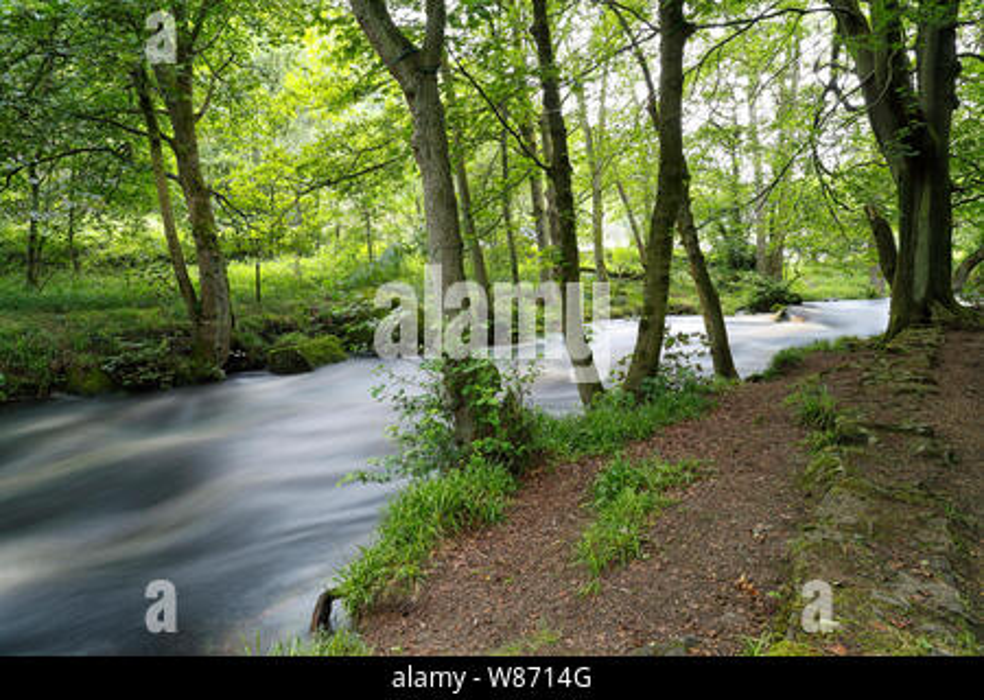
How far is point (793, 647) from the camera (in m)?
2.244
